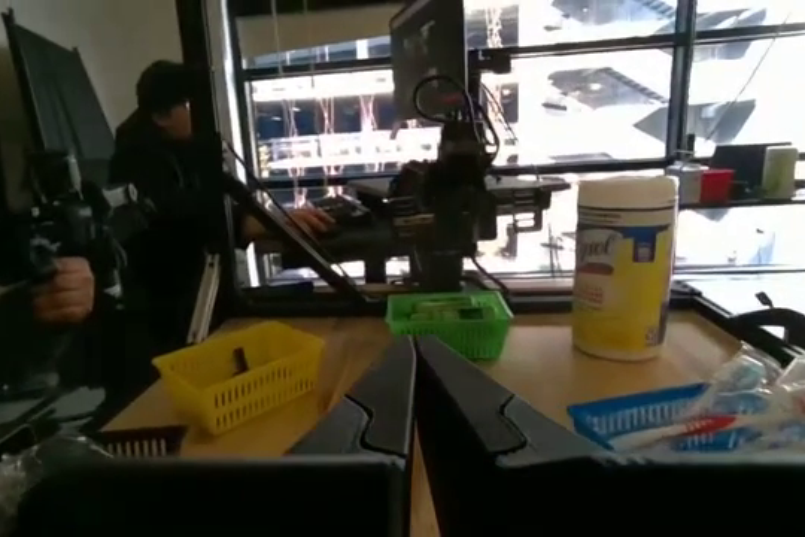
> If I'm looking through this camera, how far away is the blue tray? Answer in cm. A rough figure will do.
37
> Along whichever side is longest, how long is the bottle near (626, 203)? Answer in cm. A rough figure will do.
21
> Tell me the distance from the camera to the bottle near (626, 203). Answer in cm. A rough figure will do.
52
